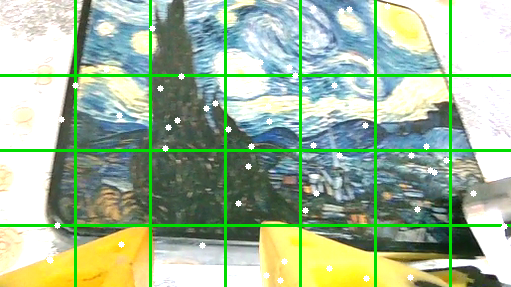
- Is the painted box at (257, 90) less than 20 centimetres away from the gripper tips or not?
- yes
